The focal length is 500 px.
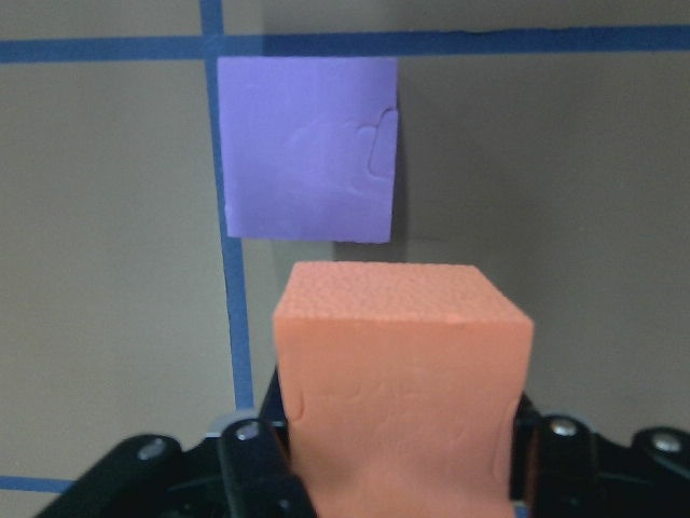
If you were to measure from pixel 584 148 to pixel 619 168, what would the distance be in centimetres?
1.8

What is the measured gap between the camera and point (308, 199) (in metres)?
0.168

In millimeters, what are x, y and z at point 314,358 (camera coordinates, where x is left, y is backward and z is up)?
(9, -117, -23)

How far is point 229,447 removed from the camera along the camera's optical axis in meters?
0.101

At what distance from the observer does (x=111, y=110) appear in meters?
0.224

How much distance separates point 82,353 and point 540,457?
240mm

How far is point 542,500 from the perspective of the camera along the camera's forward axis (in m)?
0.087

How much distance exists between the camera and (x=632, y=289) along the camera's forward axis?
232 mm

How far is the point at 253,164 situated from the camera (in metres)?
0.165

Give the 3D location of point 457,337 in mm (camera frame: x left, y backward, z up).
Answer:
(-24, -116, -18)

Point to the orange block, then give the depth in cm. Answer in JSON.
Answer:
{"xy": [399, 368], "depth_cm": 11.8}

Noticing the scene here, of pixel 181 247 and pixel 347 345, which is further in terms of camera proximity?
pixel 181 247

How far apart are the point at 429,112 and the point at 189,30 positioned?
0.107m

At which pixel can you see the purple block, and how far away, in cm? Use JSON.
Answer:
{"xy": [307, 146], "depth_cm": 16.3}

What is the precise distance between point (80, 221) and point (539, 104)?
0.707 ft

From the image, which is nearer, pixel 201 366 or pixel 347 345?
pixel 347 345

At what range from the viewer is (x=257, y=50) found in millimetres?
212

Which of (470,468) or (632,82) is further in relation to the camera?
(632,82)

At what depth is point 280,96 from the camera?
0.159 meters
